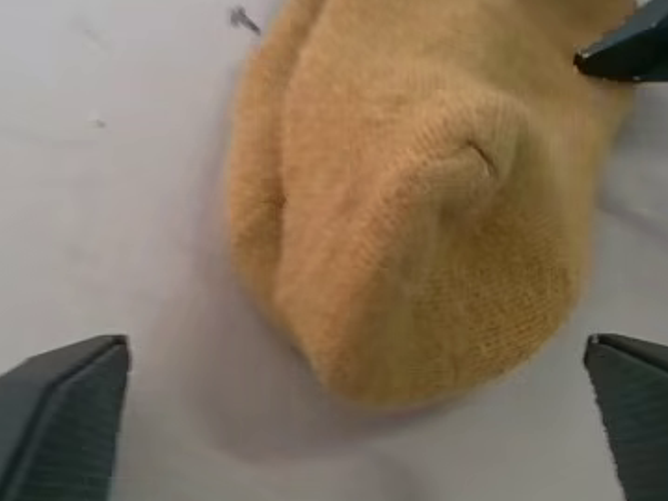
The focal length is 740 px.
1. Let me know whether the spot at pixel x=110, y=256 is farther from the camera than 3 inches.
Yes
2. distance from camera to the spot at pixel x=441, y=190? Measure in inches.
4.1 inches
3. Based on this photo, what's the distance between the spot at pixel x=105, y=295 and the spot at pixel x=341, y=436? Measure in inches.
1.7 inches
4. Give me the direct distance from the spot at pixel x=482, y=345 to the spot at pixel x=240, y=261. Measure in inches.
1.6 inches
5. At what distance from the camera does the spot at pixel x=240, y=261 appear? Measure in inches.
4.8 inches
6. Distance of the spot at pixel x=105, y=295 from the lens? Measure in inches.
4.4 inches
